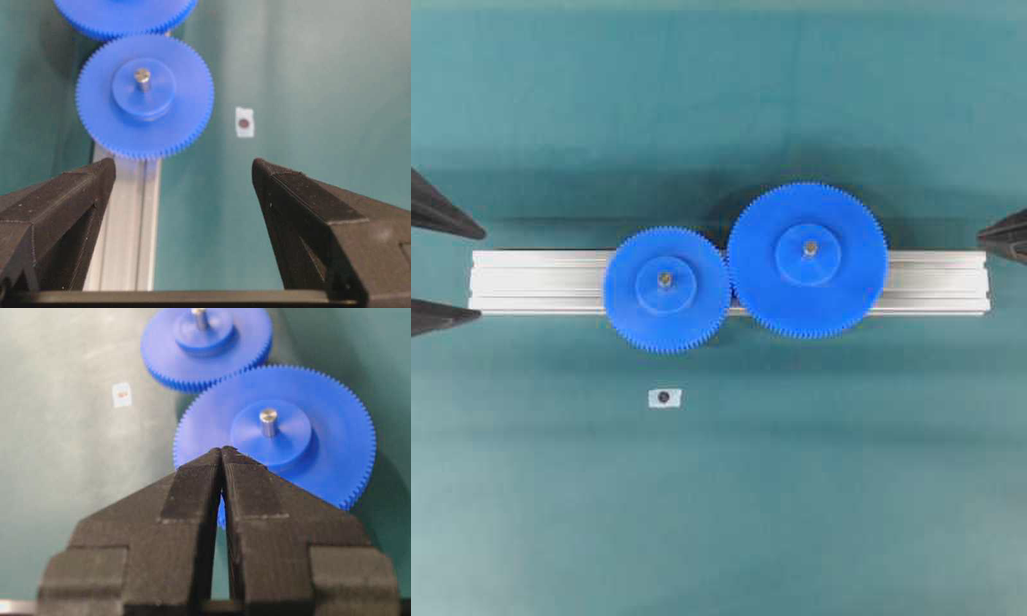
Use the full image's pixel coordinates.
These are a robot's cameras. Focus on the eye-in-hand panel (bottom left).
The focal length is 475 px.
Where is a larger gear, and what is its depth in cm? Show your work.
Location: (328, 449)
Opposite edges: (189, 406), (375, 451)
Apparent size = sqrt((375 - 189)^2 + (451 - 406)^2) = 191 px
True size ≈ 14.1 cm
Depth = focal length * true size / apparent size = 475 * 14.1 / 191 = 35.1 cm
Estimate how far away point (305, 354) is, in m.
0.45
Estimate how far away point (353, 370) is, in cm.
43.1
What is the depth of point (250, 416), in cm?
34.3
